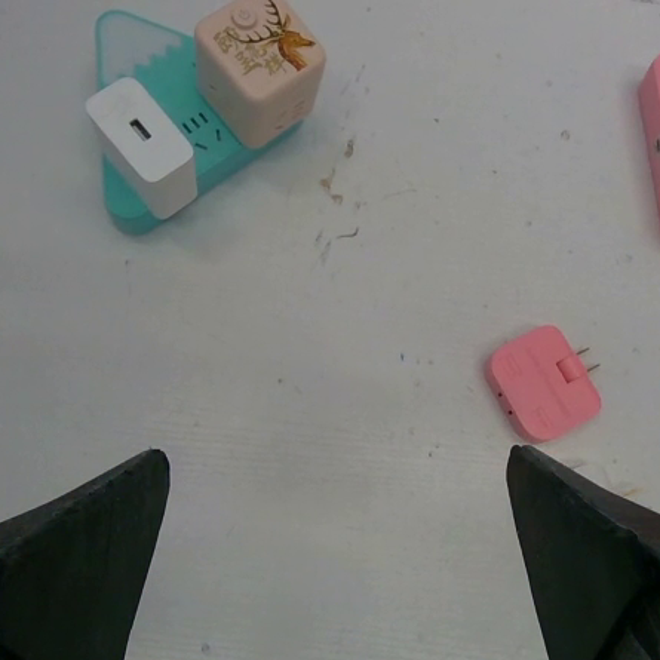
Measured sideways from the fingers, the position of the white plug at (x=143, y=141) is 10.7 cm to the left.
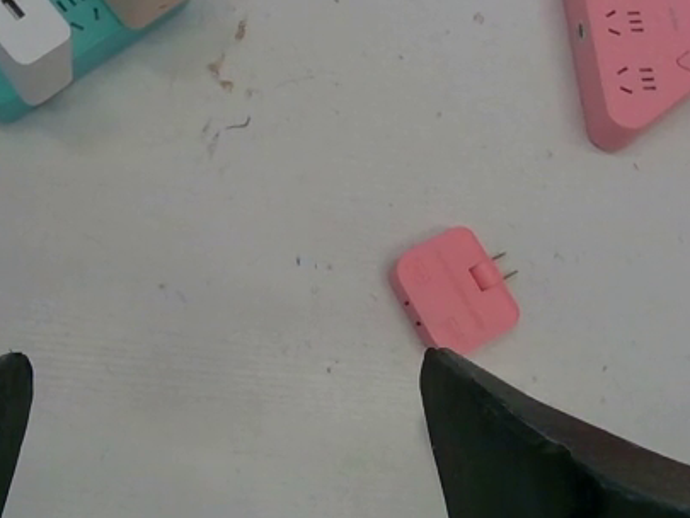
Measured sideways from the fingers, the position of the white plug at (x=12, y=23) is 10.7 cm to the left.
